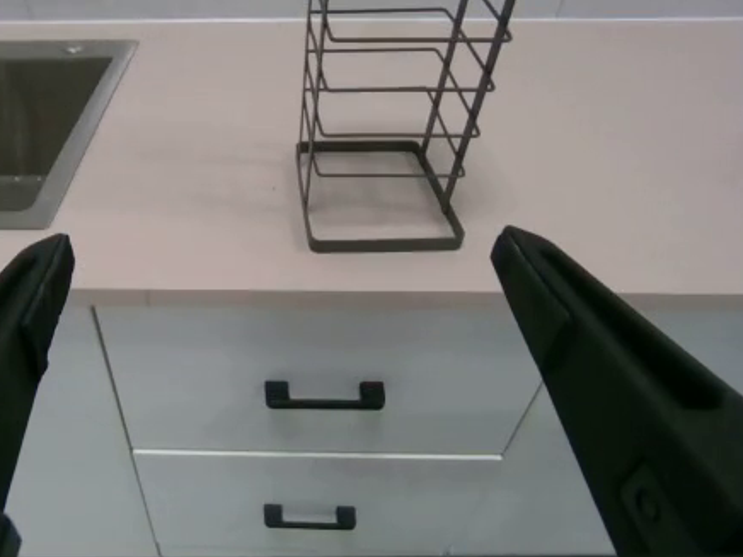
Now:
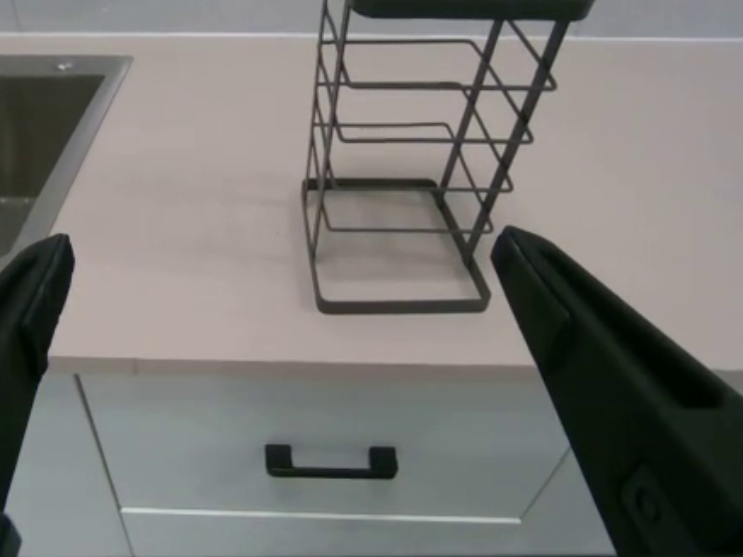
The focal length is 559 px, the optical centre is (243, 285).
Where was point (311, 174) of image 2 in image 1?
[303, 137]
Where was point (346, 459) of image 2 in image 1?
[339, 391]
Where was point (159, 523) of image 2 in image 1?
[168, 465]
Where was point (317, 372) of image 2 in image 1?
[309, 299]
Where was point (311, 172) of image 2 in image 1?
[303, 135]
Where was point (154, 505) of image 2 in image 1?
[163, 445]
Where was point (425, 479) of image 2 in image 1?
[411, 410]
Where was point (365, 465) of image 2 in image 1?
[356, 398]
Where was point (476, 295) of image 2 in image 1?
[451, 234]
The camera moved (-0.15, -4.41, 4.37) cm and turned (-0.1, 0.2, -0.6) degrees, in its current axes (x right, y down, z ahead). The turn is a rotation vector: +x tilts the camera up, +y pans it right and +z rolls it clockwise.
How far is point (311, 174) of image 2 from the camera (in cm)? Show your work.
Same point in image 1: (303, 137)
Lens distortion: small
Without the rotation = (303, 137) rotated by (0.1, -0.2, 0.6) degrees = (303, 137)
Disparity in y = 137 - 174 = -37 px
Pixels from centre = 137 - 285 = -148 px
Depth = (focal length * move down - pixels from centre * move ahead) / disparity = (559 * (-4.41) - (-148) * 4.37) / (-37) = (-2465.19 - (-646.76)) / (-37) = -1818.43 / (-37) = 49.1 cm
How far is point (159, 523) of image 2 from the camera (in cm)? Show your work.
Same point in image 1: (168, 465)
Lens distortion: small
Without the rotation = (168, 465) rotated by (0.1, -0.2, 0.6) degrees = (164, 463)
Disparity in y = 463 - 523 = -60 px
Pixels from centre = 463 - 285 = 178 px
Depth = (focal length * move down - pixels from centre * move ahead) / disparity = (559 * (-4.41) - 178 * 4.37) / (-60) = (-2465.19 - 777.86) / (-60) = -3243.05 / (-60) = 54.1 cm
